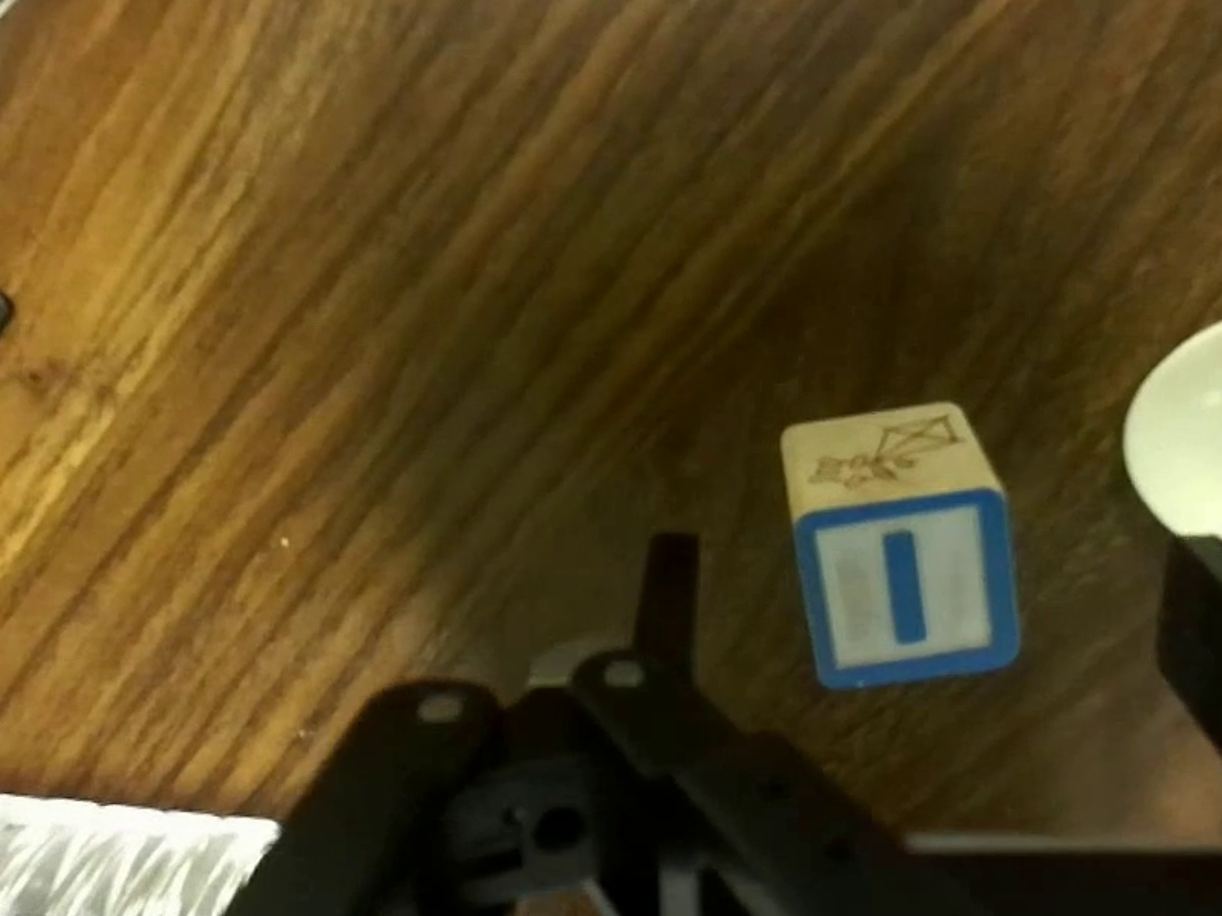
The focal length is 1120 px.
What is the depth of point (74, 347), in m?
0.172
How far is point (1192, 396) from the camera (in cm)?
17.5
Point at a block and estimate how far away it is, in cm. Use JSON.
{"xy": [898, 506], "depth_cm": 15.1}
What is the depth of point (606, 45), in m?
0.157
